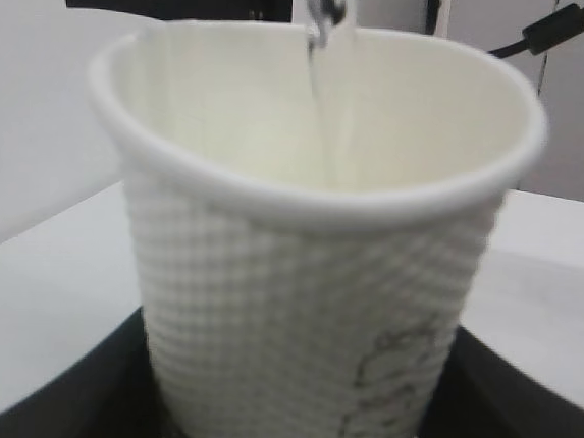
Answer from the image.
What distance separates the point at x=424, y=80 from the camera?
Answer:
10.7 cm
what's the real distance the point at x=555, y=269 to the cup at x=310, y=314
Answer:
45.4 cm
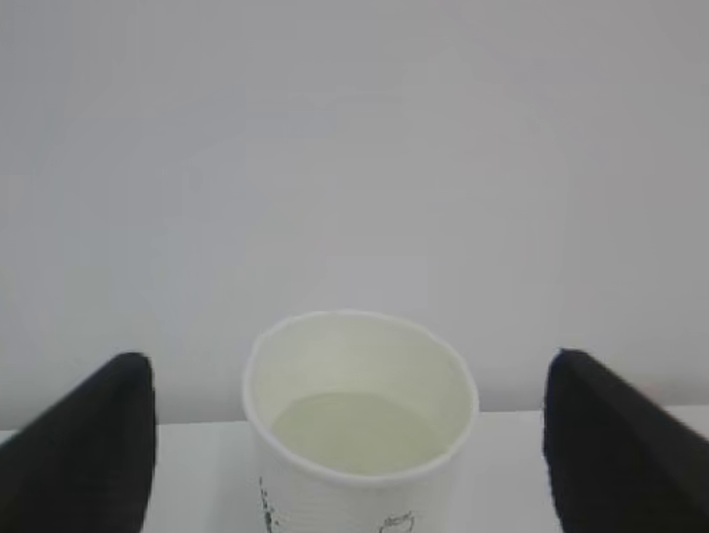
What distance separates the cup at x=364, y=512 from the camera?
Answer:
22.0 cm
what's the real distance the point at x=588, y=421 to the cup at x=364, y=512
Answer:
13.2 cm
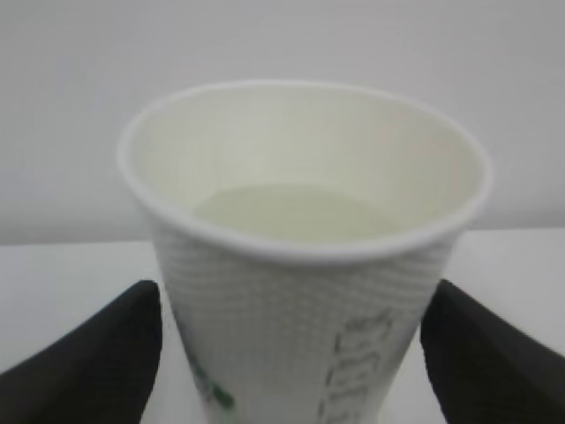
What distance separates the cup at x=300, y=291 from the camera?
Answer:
7.4 cm
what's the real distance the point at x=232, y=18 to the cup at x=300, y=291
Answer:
17.4 cm
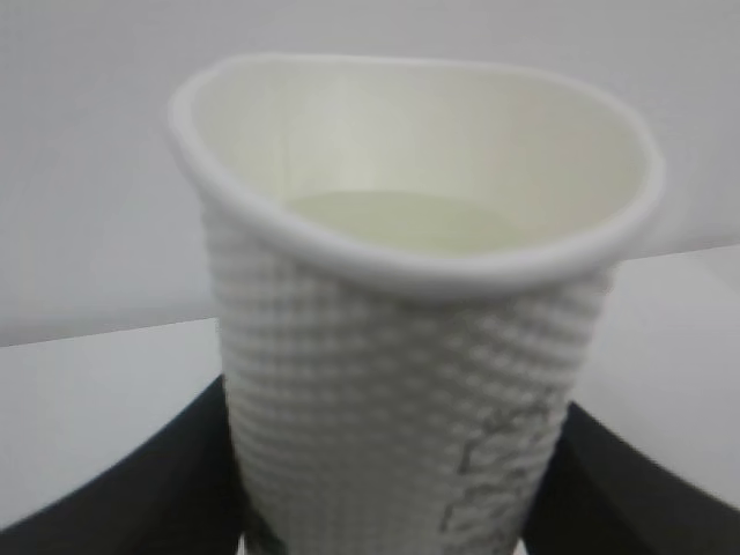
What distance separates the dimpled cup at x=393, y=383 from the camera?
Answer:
6.3 cm
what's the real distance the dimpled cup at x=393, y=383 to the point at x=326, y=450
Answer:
1.5 cm
